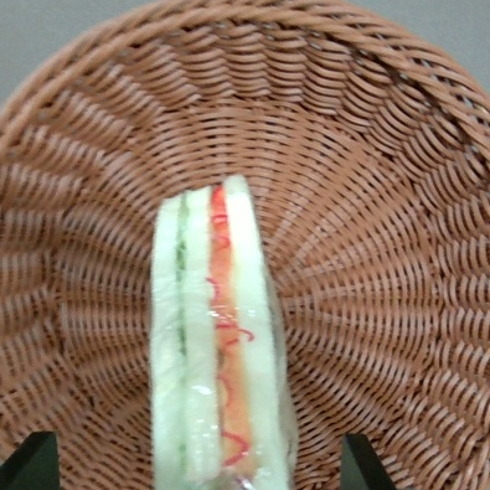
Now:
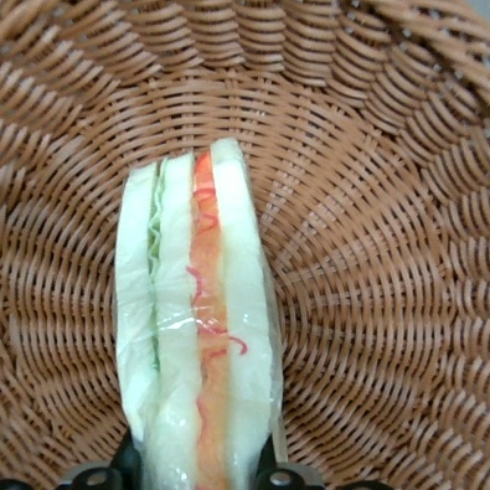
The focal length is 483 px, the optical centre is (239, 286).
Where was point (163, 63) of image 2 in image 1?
[202, 94]
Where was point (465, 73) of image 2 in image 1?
[450, 110]
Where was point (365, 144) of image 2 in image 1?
[368, 163]
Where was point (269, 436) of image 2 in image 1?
moved
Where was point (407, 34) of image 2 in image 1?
[404, 77]
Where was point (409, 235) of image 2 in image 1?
[404, 238]
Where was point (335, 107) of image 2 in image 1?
[343, 132]
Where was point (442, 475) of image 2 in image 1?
[431, 441]
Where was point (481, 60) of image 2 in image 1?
[462, 99]
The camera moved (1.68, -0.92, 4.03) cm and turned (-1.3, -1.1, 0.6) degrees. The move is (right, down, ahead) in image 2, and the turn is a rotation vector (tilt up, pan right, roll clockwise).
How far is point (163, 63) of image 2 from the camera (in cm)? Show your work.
Same point in image 1: (202, 94)
Lens distortion: small
With the camera's turn undone = (202, 94) rotated by (1.3, 1.1, -0.6) degrees = (209, 82)
Parallax in x = 209 - 163 = 46 px
Pixels from centre = 209 - 239 = -30 px
Depth = (focal length * move right - pixels from centre * move ahead) / parallax = (483 * 1.68 - (-30) * 4.03) / 46 = (811.44 - (-120.9)) / 46 = 932.34 / 46 = 20.3 cm
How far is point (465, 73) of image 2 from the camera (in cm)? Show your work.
Same point in image 1: (450, 110)
Lens distortion: small
With the camera's turn undone = (450, 110) rotated by (1.3, 1.1, -0.6) degrees = (461, 94)
Parallax in y = 94 - 73 = 21 px
Pixels from centre = 94 - 286 = -192 px
Depth = (focal length * move down - pixels from centre * move ahead) / parallax = (483 * (-0.92) - (-192) * 4.03) / 21 = (-444.36 - (-773.76)) / 21 = 329.4 / 21 = 15.7 cm
